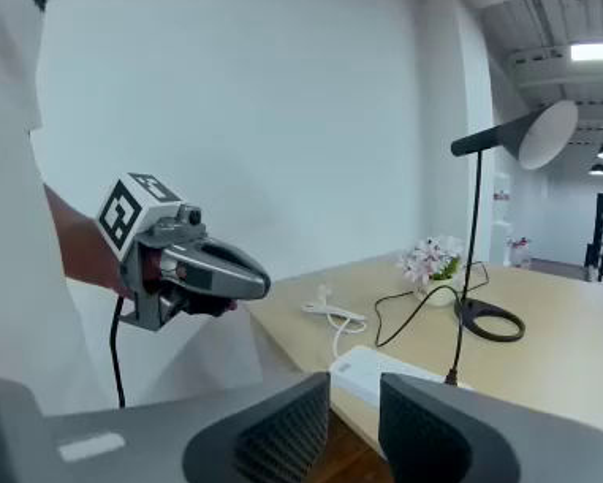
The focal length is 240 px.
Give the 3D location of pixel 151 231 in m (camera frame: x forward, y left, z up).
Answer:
(0.241, 0.158, 0.011)

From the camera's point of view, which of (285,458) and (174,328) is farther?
(174,328)

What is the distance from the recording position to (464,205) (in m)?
1.240

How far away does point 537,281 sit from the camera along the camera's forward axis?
623 millimetres

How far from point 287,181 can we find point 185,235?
0.692 meters

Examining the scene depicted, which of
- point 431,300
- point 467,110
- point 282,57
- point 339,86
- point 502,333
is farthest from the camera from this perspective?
point 467,110

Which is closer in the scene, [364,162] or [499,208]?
[364,162]

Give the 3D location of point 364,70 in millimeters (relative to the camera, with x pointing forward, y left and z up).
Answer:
(1032, -277, 859)

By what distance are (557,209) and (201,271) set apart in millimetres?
6179

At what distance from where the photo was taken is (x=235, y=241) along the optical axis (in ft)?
2.788

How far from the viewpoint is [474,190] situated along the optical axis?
1232 mm

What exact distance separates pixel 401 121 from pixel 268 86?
77.2 centimetres

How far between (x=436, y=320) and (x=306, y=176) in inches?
28.09

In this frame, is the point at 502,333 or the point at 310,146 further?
the point at 310,146

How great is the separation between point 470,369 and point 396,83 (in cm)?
141.6

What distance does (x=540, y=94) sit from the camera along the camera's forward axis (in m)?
2.420

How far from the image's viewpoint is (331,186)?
101.9 centimetres

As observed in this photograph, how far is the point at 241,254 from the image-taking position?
0.956ft

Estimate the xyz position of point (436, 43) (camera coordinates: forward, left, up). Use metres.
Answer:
(1.179, -0.811, 1.349)

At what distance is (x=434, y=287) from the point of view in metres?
0.574

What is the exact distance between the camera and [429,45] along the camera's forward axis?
1.211 meters

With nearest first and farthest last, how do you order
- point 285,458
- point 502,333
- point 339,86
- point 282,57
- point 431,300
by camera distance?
point 285,458 → point 502,333 → point 431,300 → point 282,57 → point 339,86

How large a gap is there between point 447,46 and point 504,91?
7.194 feet
